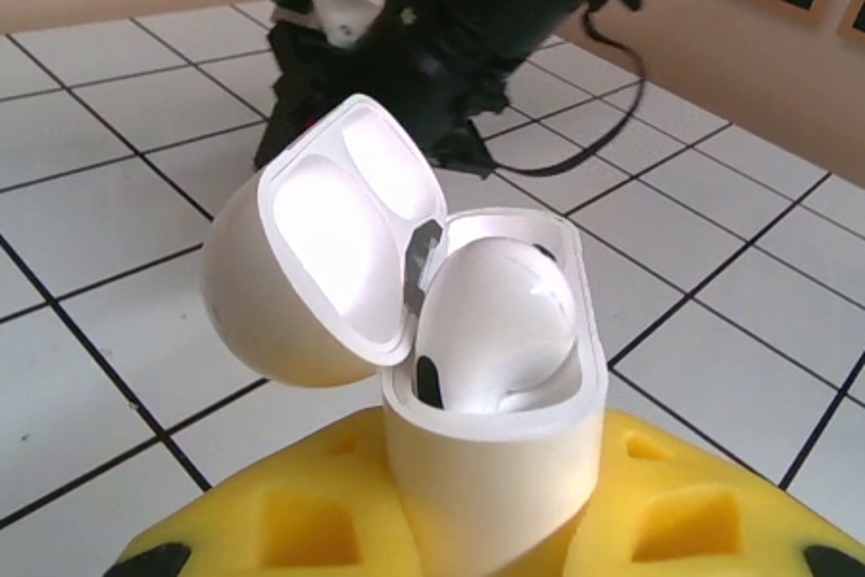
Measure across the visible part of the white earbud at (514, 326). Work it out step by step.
True size ~ 1.4 cm
Edge pixels: (418, 326), (571, 326)
Apparent size = 571 - 418 = 153 px
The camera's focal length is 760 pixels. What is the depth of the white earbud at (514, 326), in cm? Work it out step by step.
Distance from the camera = focal length * true size / apparent size = 760 * 1.4 / 153 = 7.0 cm
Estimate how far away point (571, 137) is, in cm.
63.3
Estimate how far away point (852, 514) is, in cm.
35.5
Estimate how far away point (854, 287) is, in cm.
52.6
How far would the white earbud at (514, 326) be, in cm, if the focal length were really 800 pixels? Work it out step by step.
Distance from the camera = focal length * true size / apparent size = 800 * 1.4 / 153 = 7.3 cm
